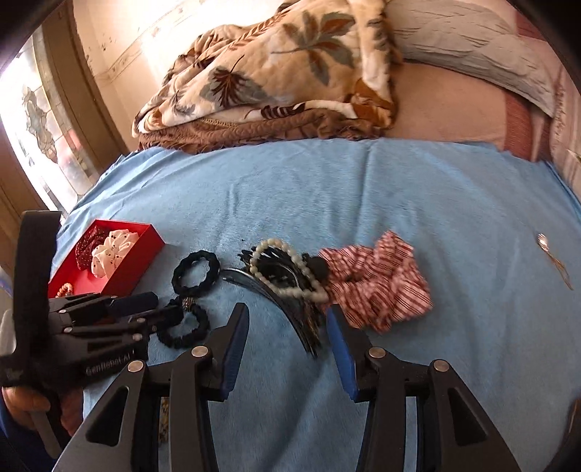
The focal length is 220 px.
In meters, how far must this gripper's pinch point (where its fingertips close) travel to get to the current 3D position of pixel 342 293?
0.039

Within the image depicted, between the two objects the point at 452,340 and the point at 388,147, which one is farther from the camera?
the point at 388,147

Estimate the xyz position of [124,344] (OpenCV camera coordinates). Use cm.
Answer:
(-9.9, 5.7, 10.1)

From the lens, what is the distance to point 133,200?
1.293ft

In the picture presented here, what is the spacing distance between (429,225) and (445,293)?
7.5cm

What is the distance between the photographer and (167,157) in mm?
482

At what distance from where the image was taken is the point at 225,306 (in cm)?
18.6

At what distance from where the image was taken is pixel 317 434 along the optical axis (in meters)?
0.104

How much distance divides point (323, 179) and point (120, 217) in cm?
40.5

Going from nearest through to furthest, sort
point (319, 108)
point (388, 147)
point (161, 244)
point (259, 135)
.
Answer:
point (161, 244), point (388, 147), point (319, 108), point (259, 135)

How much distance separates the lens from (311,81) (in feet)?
0.993

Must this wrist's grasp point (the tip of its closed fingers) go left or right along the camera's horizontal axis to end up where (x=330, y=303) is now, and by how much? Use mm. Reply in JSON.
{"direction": "right", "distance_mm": 27}

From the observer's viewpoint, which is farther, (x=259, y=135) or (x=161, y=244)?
(x=259, y=135)

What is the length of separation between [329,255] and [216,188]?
0.764 feet

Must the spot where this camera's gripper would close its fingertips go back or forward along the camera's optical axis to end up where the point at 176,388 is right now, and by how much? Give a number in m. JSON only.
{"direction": "back", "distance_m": 0.074}

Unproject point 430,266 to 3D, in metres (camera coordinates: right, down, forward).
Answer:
(0.121, 0.013, 0.159)

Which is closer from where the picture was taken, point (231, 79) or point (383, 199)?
point (383, 199)

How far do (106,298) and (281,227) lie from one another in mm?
197

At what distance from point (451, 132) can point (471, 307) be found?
1.161 feet

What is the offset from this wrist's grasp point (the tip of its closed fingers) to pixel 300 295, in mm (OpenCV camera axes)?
(7, -8, 9)

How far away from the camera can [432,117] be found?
28.9 centimetres

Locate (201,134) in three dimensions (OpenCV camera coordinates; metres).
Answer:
(-0.198, -0.270, 0.440)

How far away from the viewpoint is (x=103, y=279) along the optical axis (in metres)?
0.230

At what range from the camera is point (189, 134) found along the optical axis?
1.562 feet

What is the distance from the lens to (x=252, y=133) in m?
0.401

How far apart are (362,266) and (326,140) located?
295mm

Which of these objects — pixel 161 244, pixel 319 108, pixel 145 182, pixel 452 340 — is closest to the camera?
pixel 452 340
